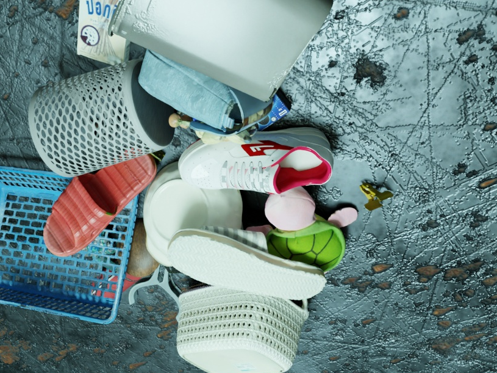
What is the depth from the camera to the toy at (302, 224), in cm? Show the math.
Edges: (247, 227), (338, 263)
Real span across the view ≈ 16.5 cm
Span in pixels = √((338 - 247)² + (263 - 227)²) = 98 px
Focal length ≈ 560 px
Distance = focal length · real span / span in pixels = 560 · 16.5 / 98 = 94.3 cm
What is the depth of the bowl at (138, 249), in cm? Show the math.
Edges: (141, 219), (131, 275)
Real span across the view ≈ 11.0 cm
Span in pixels = √((141 - 131)² + (275 - 219)²) = 57 px
Distance = focal length · real span / span in pixels = 560 · 11.0 / 57 = 108.1 cm
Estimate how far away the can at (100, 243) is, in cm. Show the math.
Edges: (82, 251), (111, 224)
Real span across the view ≈ 8.0 cm
Span in pixels = √((111 - 82)² + (251 - 224)²) = 40 px
Distance = focal length · real span / span in pixels = 560 · 8.0 / 40 = 112.0 cm
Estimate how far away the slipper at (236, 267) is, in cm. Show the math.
Edges: (168, 246), (325, 276)
Real span across the view ≈ 26.0 cm
Span in pixels = √((325 - 168)² + (276 - 246)²) = 160 px
Distance = focal length · real span / span in pixels = 560 · 26.0 / 160 = 91.0 cm
